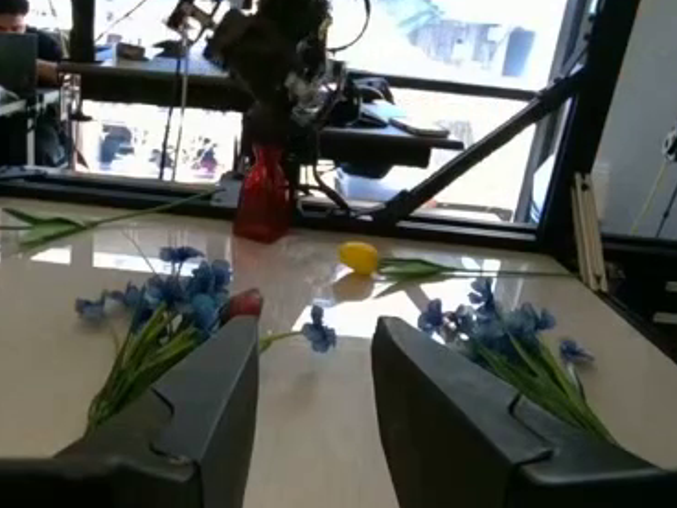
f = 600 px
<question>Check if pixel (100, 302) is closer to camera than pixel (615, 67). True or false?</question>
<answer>True</answer>
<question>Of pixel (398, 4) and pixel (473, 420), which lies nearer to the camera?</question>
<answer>Pixel (473, 420)</answer>
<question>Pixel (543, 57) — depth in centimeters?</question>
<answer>347.1 cm</answer>
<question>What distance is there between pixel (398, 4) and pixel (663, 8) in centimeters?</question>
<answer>132.5 cm</answer>
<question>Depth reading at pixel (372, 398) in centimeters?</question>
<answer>42.8 cm</answer>
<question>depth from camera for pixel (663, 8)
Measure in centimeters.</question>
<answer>318.4 cm</answer>
